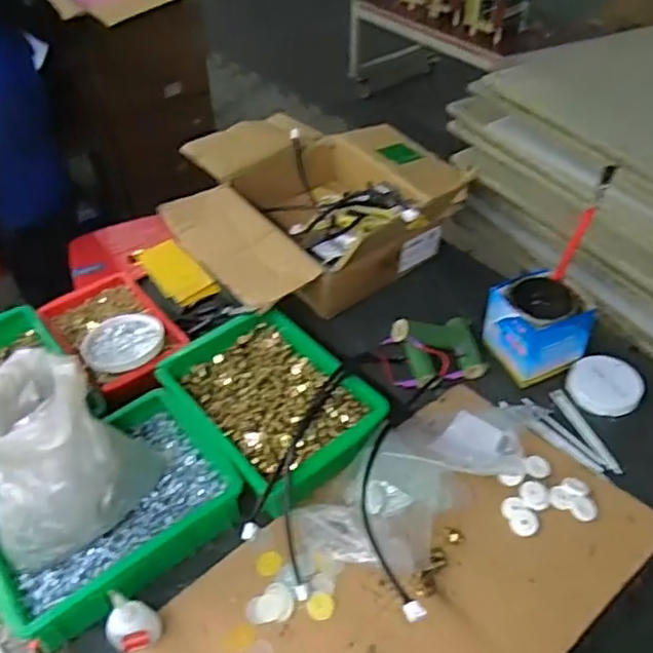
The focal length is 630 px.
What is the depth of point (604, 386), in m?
0.807
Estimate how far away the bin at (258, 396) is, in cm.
75.8
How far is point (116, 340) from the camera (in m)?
0.820
